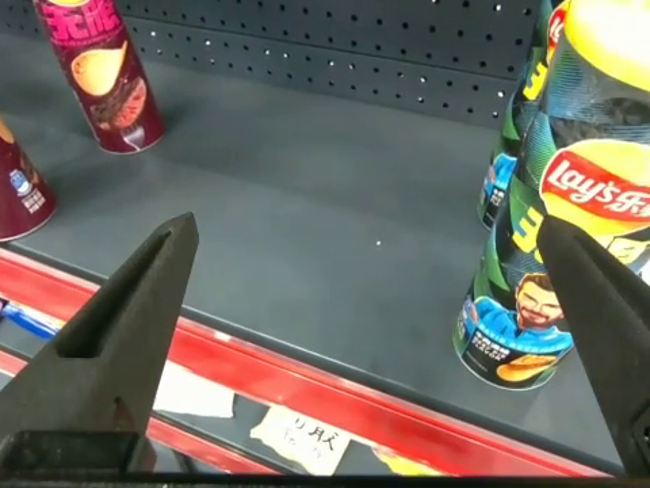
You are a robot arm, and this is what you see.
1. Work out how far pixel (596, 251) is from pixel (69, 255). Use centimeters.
35.3 cm.
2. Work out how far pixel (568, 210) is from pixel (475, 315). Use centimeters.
10.1 cm.
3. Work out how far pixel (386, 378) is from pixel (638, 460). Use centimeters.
19.7 cm.
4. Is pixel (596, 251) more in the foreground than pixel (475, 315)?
Yep.
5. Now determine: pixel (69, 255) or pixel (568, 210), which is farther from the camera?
Pixel (69, 255).
